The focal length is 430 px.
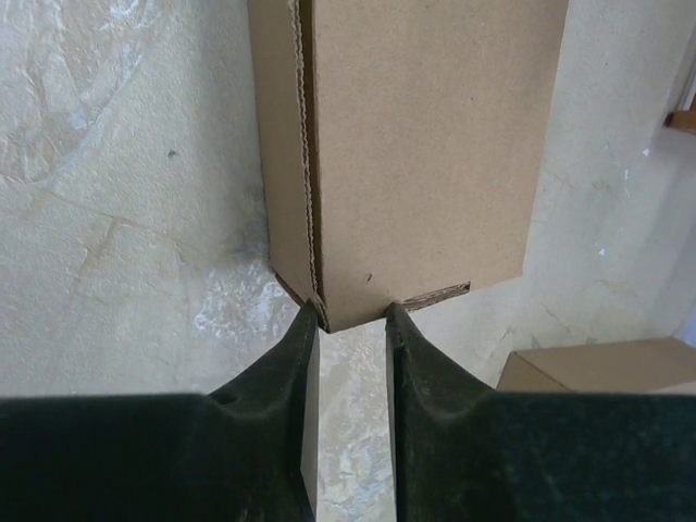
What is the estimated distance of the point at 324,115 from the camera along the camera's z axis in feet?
0.358

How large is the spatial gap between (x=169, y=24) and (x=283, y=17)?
0.044 metres

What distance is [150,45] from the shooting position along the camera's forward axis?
128 millimetres

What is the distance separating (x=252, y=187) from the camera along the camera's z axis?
16.0 centimetres

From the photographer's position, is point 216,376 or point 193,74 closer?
point 193,74

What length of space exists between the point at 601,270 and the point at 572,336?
5.5cm

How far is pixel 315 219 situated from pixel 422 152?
39mm

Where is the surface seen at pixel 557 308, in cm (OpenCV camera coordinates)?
(14.2, 2.9, 29.8)

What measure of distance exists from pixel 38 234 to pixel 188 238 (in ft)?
0.147

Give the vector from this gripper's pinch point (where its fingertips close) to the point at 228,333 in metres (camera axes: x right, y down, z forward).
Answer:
(-0.051, 0.012, 0.027)

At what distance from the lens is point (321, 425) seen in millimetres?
101

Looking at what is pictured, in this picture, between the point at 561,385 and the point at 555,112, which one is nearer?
the point at 555,112

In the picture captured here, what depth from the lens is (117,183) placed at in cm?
13.7

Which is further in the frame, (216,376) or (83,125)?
(216,376)

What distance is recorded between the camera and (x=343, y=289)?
13.1 cm

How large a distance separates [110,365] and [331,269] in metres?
0.096

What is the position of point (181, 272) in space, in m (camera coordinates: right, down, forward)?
(-0.065, 0.002, 0.158)

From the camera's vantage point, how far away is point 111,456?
3.1cm

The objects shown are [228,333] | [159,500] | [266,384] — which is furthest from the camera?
[228,333]

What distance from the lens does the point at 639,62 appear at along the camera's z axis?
246mm

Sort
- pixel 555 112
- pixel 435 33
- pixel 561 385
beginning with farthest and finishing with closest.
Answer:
1. pixel 561 385
2. pixel 555 112
3. pixel 435 33

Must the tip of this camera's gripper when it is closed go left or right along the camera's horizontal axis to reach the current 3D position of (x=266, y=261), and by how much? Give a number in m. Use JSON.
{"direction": "left", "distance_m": 0.035}

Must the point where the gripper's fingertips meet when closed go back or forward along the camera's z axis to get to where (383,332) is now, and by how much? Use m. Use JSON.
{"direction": "forward", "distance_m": 0.071}

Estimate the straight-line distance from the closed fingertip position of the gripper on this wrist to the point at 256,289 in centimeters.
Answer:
4.8

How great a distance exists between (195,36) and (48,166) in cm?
6.0

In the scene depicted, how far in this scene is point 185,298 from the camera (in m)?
0.162

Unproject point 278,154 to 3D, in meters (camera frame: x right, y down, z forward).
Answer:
(-0.024, -0.035, 0.134)
